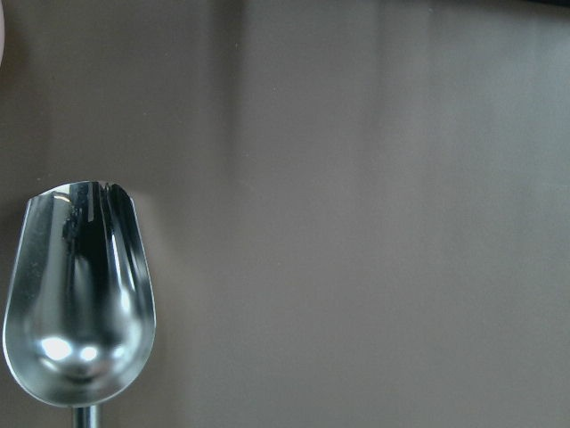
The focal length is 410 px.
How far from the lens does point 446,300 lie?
32.6cm

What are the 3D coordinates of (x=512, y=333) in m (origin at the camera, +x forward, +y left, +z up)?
(0.333, -0.183, -0.098)

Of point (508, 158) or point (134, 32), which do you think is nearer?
point (134, 32)

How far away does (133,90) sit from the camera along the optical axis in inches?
11.56

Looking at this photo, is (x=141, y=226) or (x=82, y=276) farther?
(x=141, y=226)

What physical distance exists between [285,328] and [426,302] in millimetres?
113

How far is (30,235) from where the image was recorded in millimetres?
271

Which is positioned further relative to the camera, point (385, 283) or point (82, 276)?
point (385, 283)

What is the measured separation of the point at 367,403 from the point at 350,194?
16.6 centimetres

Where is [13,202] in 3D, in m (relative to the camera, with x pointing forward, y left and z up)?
(0.293, 0.194, 0.007)

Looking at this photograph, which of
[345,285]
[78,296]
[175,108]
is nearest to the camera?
[78,296]

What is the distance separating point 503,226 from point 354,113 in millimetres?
149

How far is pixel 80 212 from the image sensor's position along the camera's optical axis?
0.924ft

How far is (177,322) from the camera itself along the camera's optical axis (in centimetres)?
30.8

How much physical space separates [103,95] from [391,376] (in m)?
0.303

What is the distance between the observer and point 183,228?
30.4 cm

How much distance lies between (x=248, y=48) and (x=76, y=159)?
147mm

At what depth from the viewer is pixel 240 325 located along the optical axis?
0.313 meters

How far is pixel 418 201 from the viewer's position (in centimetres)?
31.8

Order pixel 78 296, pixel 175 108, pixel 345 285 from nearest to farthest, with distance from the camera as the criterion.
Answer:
pixel 78 296
pixel 175 108
pixel 345 285

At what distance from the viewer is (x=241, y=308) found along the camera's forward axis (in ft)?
1.023

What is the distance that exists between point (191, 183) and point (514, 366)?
297 mm

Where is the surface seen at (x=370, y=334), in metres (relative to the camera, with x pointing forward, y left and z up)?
(0.322, -0.066, -0.096)
